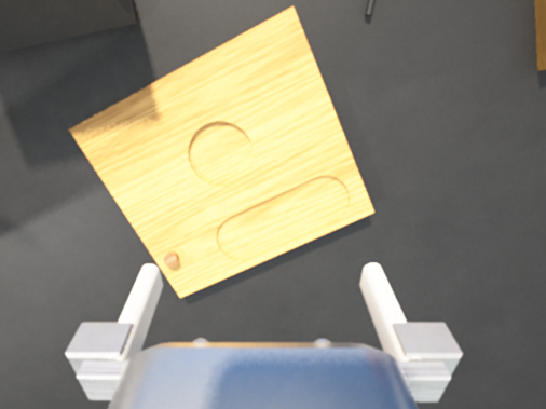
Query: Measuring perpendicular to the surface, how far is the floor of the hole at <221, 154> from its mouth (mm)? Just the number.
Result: 4
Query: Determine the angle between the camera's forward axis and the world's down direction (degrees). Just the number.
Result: 19
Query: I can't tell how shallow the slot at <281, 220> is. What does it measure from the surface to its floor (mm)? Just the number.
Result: 3
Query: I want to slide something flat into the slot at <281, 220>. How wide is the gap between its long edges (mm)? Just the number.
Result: 44
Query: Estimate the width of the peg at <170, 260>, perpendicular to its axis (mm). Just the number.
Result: 12
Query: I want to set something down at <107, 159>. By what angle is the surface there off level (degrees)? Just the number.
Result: 0
